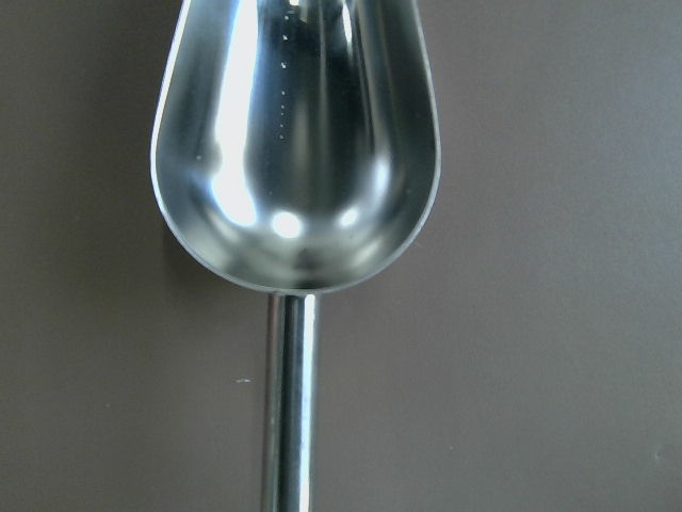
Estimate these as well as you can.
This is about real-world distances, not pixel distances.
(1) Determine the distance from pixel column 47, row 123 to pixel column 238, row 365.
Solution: 132 mm
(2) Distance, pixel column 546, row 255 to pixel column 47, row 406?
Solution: 233 mm
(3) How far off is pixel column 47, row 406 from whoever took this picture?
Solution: 220 mm
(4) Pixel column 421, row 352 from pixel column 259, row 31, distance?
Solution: 154 mm
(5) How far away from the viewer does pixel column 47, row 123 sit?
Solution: 208 mm
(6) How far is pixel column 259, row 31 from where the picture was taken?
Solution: 200 mm
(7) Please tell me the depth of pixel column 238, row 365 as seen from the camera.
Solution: 221 mm
